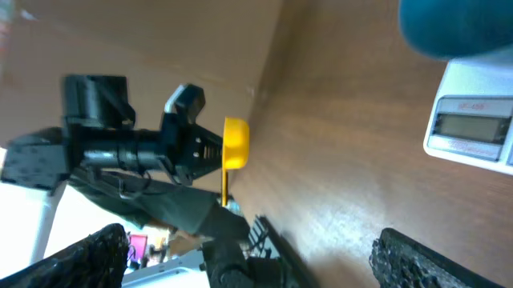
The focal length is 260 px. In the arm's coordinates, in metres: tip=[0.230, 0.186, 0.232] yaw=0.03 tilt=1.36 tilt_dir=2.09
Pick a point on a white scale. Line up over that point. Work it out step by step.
White scale: at (469, 133)
Spot straight below the gripper: right of the picture
Offset right in the picture ≈ -0.005 m
Offset up in the picture ≈ 0.124 m
Picture right, in the arm's axes = (cos(yaw), sin(yaw)) = (cos(0.03), sin(0.03)) = (1.000, 0.030)
Picture up, in the arm's axes = (-sin(yaw), cos(yaw)) = (-0.030, 1.000)
Move = offset right · picture right + offset up · picture up = -0.005 · (1.000, 0.030) + 0.124 · (-0.030, 1.000) = (-0.009, 0.124) m
Goal = tip + move = (0.230, 0.186) + (-0.009, 0.124) = (0.221, 0.310) m
Distance to move = √((-0.009)² + 0.124²) = 0.124 m
Lined up already (within 0.02 m)? 0.124 ≥ 0.02, so no
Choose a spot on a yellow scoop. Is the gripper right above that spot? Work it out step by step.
Yellow scoop: at (236, 135)
Spot straight below the gripper: right of the picture
Offset right in the picture ≈ -0.143 m
Offset up in the picture ≈ 0.157 m
Picture right, in the arm's axes = (cos(yaw), sin(yaw)) = (cos(0.03), sin(0.03)) = (1.000, 0.030)
Picture up, in the arm's axes = (-sin(yaw), cos(yaw)) = (-0.030, 1.000)
Move = offset right · picture right + offset up · picture up = -0.143 · (1.000, 0.030) + 0.157 · (-0.030, 1.000) = (-0.148, 0.153) m
Goal = tip + move = (0.230, 0.186) + (-0.148, 0.153) = (0.082, 0.339) m
Distance to move = √((-0.148)² + 0.153²) = 0.213 m
Lined up (within 0.02 m)? 0.213 ≥ 0.02, so no
